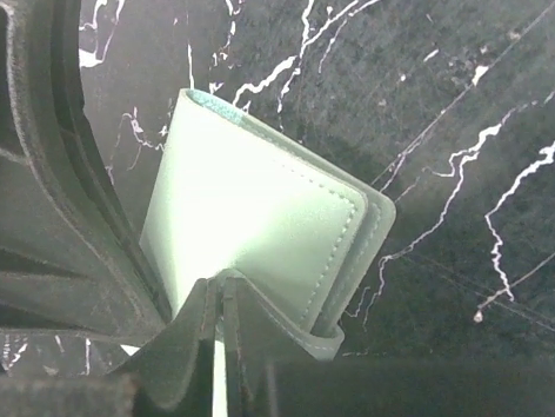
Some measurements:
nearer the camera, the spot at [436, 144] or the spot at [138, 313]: The spot at [436, 144].
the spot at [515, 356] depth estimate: 12.8 centimetres.
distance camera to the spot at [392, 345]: 14.7 centimetres.
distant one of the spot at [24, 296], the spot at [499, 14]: The spot at [24, 296].
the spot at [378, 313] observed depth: 14.8 centimetres.
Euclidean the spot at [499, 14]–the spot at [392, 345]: 8.8 centimetres.
